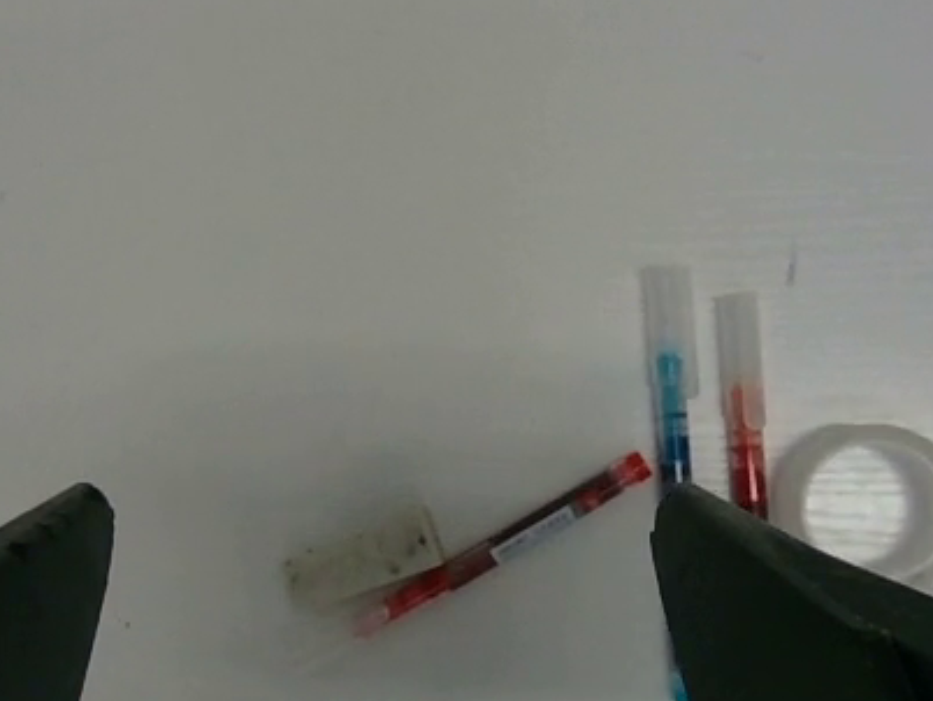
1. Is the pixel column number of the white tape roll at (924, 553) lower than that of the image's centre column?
No
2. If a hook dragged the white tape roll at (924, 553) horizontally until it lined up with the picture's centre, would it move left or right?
Left
